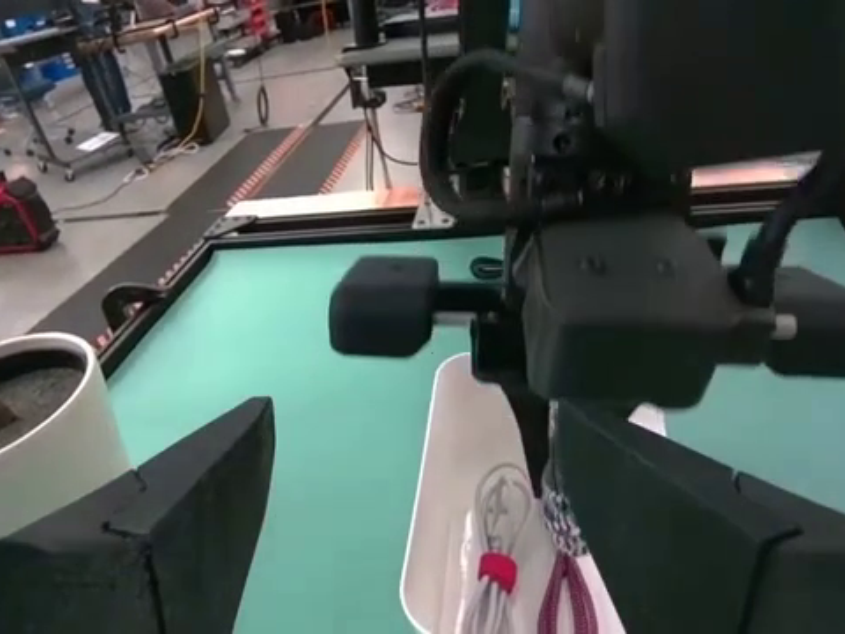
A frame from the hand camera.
Operator: What forward distance along the tool axis separates the fingertips from the white tray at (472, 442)? Use metres.
Robot: 0.255
Operator: Along the gripper frame's vertical axis, how far is the white tray from where the gripper points? Use metres.
Robot: down: 0.163
Operator: Compared with the jaws, is the white tray on the left or the right?
Robot: right
